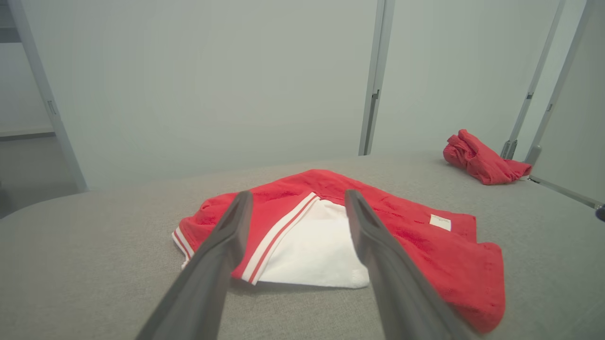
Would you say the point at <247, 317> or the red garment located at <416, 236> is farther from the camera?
The red garment located at <416, 236>
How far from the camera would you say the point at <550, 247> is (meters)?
0.306 m
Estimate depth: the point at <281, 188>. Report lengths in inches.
13.5 in
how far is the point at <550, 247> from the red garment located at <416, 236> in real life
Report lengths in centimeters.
21.1 cm
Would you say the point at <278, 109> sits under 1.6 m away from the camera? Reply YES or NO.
YES
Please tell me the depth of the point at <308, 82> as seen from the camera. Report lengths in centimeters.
77.7 cm
